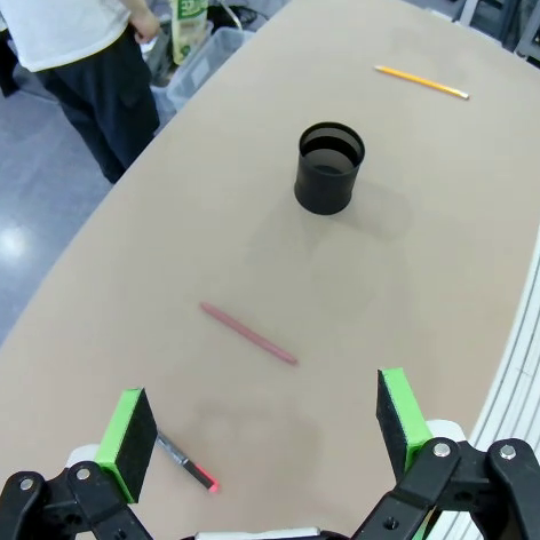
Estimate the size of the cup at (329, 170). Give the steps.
Real size ≈ 12.6 cm
Edges: (325, 215), (334, 122)
Size in pixels = √((334 − 325)² + (215 − 122)²) = 93 px
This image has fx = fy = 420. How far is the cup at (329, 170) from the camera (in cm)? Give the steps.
Depth = focal length × real size ÷ size in pixels = 420 × 12.6 ÷ 93 = 56.9 cm
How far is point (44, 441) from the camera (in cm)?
46.9
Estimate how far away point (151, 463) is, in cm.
46.0
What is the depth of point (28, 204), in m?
1.688
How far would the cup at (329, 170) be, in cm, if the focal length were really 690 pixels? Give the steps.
Depth = focal length × real size ÷ size in pixels = 690 × 12.6 ÷ 93 = 93.5 cm
